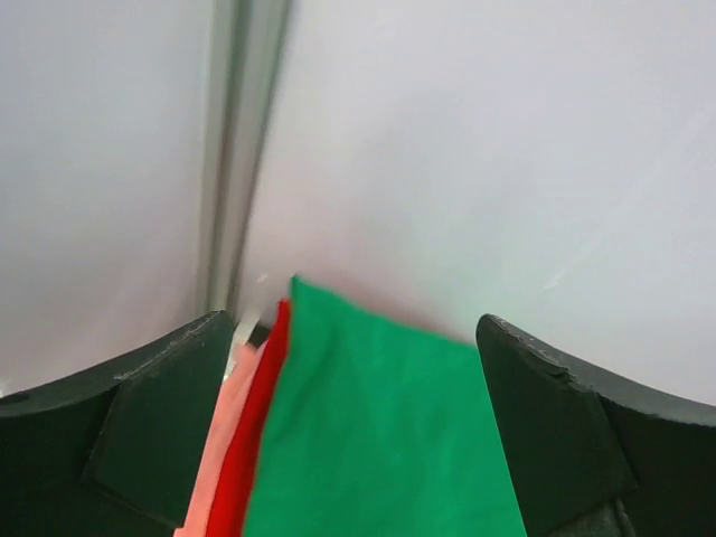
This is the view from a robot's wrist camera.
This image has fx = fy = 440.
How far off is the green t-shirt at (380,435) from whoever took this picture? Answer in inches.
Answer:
11.4
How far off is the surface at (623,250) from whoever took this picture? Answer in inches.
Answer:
10.5
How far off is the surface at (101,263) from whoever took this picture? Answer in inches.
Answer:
8.0
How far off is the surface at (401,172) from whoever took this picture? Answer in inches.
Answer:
10.6
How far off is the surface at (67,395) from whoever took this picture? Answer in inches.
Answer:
3.0
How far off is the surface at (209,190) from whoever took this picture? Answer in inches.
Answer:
11.0
